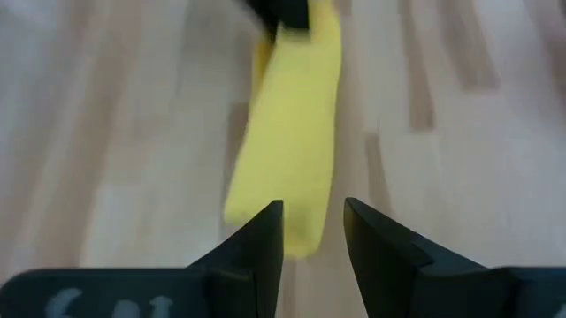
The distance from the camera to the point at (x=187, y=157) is 7 inches.
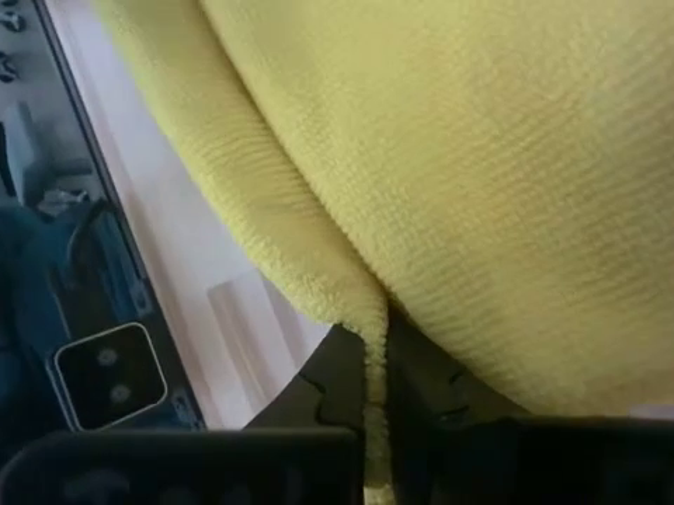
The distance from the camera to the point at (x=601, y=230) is 3 inches.
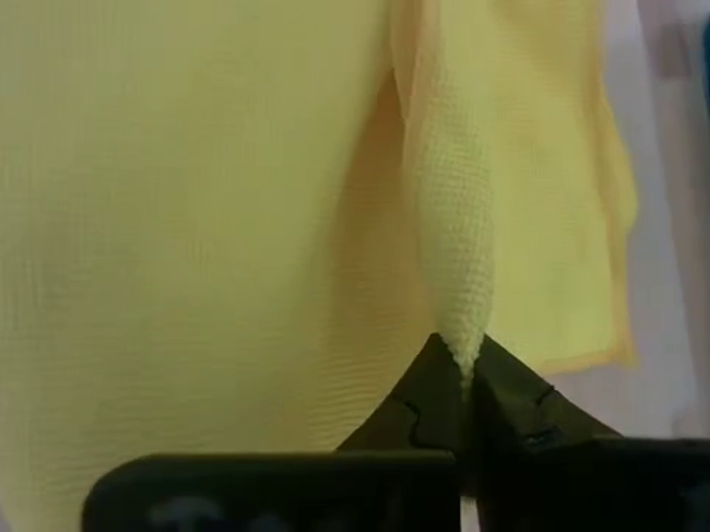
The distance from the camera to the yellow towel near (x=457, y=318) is 4 inches.
